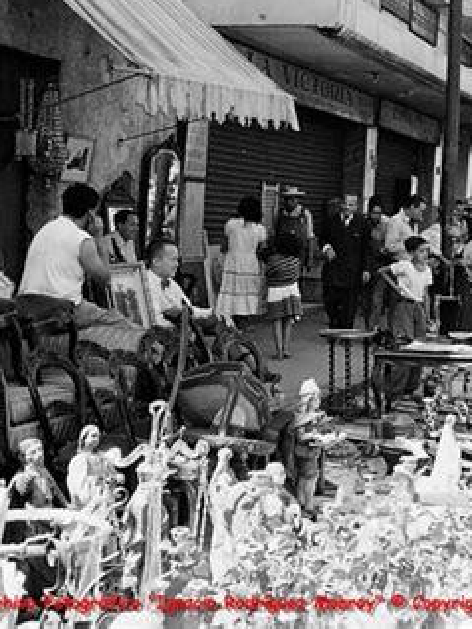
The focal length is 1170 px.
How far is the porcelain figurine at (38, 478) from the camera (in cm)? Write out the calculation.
Endpoints: (36, 437), (36, 507)
Actual size ≈ 25.7 cm
Size in pixels = 507 − 437 = 70 px
Depth = focal length × actual size ÷ size in pixels = 1170 × 25.7 ÷ 70 = 429.6 cm
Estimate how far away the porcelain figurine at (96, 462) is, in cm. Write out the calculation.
Endpoints: (96, 424), (88, 508)
Actual size ≈ 30.3 cm
Size in pixels = √((96 − 88)² + (508 − 424)²) = 84 px
Depth = focal length × actual size ÷ size in pixels = 1170 × 30.3 ÷ 84 = 422.0 cm
